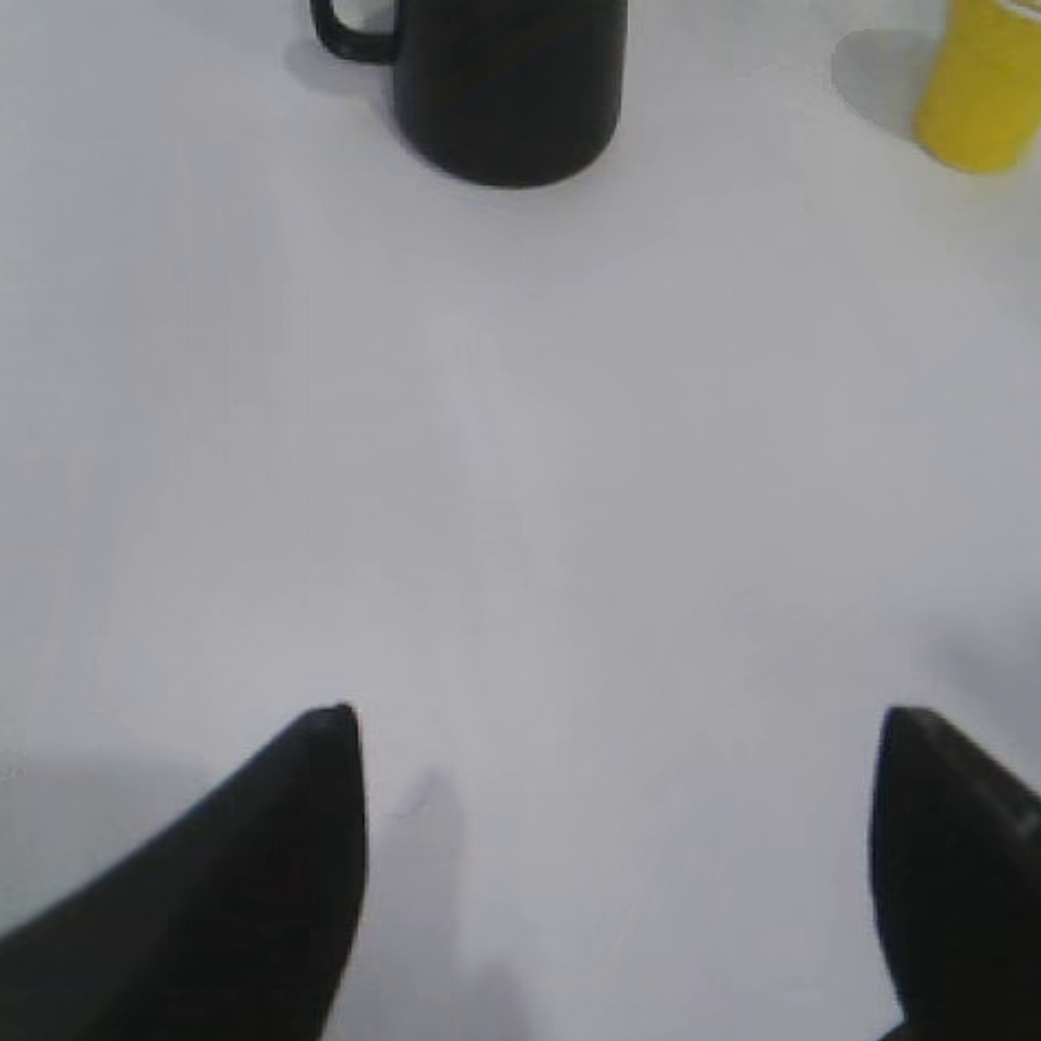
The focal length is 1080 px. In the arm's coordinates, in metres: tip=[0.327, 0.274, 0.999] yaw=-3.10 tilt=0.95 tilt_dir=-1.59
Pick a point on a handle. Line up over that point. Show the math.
Handle: pixel (359, 45)
Going straight down, the gripper lands at: (546, 1016)
Error right in the image ≈ -0.082 m
Error up in the image ≈ 0.328 m
Image right, in the arm's axes = (cos(yaw), sin(yaw)) = (cos(-3.10), sin(-3.10)) = (-0.999, -0.042)
Image up, in the arm's axes = (-sin(yaw), cos(yaw)) = (0.042, -0.999)
Move = error right × image right + error up × image up = -0.082 × (-0.999, -0.042) + 0.328 × (0.042, -0.999) = (0.096, -0.324) m
Goal = tip + move = (0.327, 0.274) + (0.096, -0.324) = (0.423, -0.050) m
Distance to move = √(0.096² + (-0.324)²) = 0.338 m
Already lined up (within 0.02 m)? 0.338 ≥ 0.02, so no
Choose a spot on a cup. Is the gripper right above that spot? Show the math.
Cup: pixel (507, 82)
Going straight down, the gripper lands at: (546, 1016)
Error right in the image ≈ -0.025 m
Error up in the image ≈ 0.292 m
Image right, in the arm's axes = (cos(yaw), sin(yaw)) = (cos(-3.10), sin(-3.10)) = (-0.999, -0.042)
Image up, in the arm's axes = (-sin(yaw), cos(yaw)) = (0.042, -0.999)
Move = error right × image right + error up × image up = -0.025 × (-0.999, -0.042) + 0.292 × (0.042, -0.999) = (0.037, -0.291) m
Goal = tip + move = (0.327, 0.274) + (0.037, -0.291) = (0.364, -0.017) m
Distance to move = √(0.037² + (-0.291)²) = 0.293 m
Lined up (within 0.02 m)? 0.293 ≥ 0.02, so no
